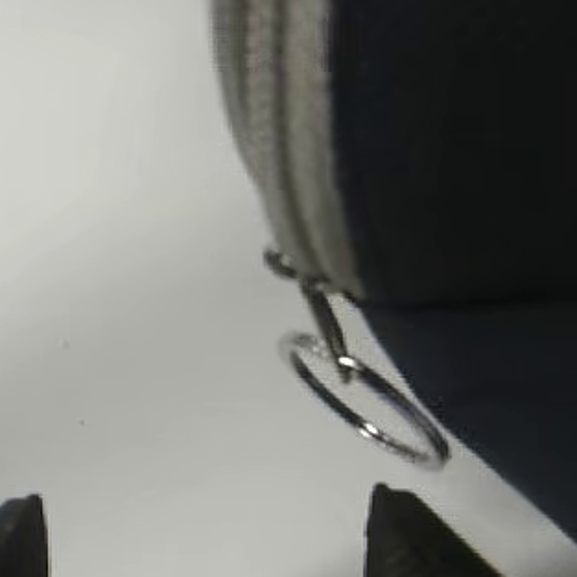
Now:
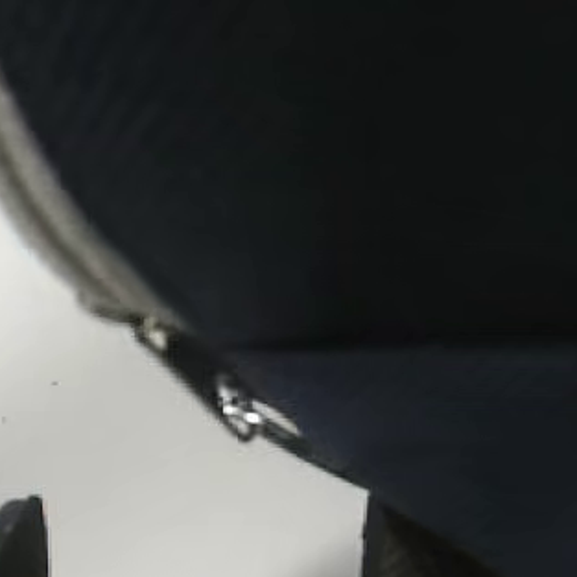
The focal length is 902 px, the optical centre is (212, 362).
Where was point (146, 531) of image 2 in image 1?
[200, 463]
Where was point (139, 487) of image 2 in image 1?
[193, 423]
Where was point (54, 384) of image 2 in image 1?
[110, 322]
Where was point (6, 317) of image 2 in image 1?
[62, 256]
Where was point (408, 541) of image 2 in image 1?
on the gripper
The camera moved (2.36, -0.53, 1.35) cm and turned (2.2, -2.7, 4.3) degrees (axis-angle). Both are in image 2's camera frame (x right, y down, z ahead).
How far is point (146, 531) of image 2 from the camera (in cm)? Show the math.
Match in image 1: (200, 463)
Lens distortion: small
With the camera's turn undone = (200, 463) rotated by (-2.2, 2.7, -4.3) degrees = (251, 497)
Shift in x = 251 - 146 = 105 px
Pixels from centre = 251 - 212 = 39 px
Depth = (focal length · move right - pixels from centre · move ahead) / shift = (902 · 2.36 - 39 · 1.35) / 105 = (2128.72 - 52.65) / 105 = 2076.07 / 105 = 19.8 cm
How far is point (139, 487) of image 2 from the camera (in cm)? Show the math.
Match in image 1: (193, 423)
Lens distortion: small
With the camera's turn undone = (193, 423) rotated by (-2.2, 2.7, -4.3) degrees = (241, 458)
Shift in x = 241 - 139 = 102 px
Pixels from centre = 241 - 212 = 29 px
Depth = (focal length · move right - pixels from centre · move ahead) / shift = (902 · 2.36 - 29 · 1.35) / 102 = (2128.72 - 39.15) / 102 = 2089.57 / 102 = 20.5 cm
